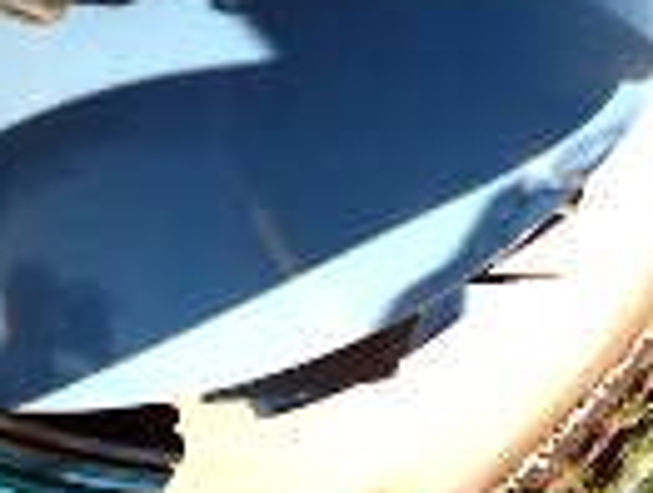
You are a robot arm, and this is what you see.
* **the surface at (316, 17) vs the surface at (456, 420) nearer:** surface at (316, 17)
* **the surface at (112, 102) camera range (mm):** 101
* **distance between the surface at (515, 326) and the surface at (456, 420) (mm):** 647
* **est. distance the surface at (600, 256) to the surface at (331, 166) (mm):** 2501
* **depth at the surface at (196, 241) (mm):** 135
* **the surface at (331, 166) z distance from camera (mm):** 142
